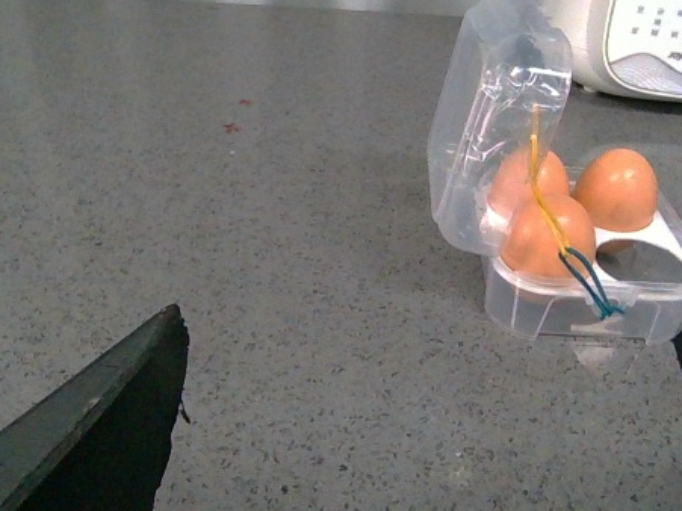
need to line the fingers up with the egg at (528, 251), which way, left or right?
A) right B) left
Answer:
A
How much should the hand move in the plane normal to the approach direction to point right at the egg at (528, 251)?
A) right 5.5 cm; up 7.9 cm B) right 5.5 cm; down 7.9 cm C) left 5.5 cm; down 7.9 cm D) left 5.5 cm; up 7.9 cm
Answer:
B
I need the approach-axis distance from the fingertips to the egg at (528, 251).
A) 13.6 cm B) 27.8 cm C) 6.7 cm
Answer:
A
